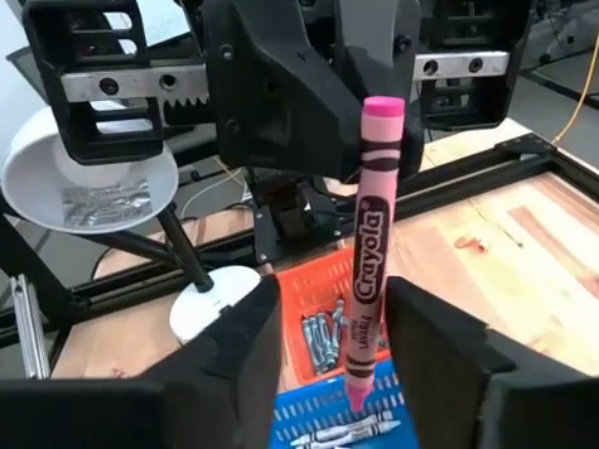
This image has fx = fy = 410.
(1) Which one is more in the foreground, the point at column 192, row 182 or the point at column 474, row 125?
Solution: The point at column 474, row 125, it seems.
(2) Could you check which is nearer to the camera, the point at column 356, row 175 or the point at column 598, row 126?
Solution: Looks like the point at column 356, row 175.
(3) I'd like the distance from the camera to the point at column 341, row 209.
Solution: Roughly 0.604 m.
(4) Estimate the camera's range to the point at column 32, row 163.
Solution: It's 0.308 m away.
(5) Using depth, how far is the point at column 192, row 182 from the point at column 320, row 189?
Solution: Just about 2.385 m.
